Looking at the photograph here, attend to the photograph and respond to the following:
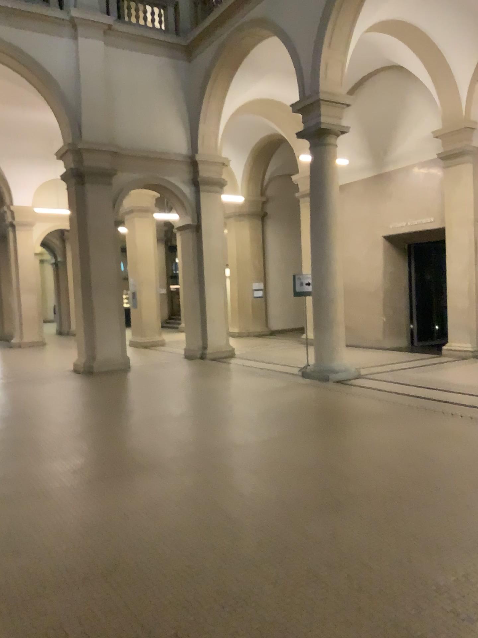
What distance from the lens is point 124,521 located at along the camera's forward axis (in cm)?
367

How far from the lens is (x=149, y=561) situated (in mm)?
3119

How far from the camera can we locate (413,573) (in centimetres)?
288

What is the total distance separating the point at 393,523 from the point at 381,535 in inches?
8.0

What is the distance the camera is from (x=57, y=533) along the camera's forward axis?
11.6 ft

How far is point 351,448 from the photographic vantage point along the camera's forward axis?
4.94 metres

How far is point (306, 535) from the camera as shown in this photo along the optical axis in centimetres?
335

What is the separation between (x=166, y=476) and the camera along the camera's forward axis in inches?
177

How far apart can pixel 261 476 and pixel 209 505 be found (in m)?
0.68

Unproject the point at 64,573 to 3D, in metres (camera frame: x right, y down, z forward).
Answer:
(-0.98, 1.48, 3.03)

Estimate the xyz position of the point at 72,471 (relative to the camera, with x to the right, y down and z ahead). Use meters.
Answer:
(-1.46, 1.40, 4.70)

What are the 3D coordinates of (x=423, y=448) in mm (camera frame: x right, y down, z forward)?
(1687, 1242, 4852)

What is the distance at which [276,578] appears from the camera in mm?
2887

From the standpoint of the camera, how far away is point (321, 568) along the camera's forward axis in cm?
297
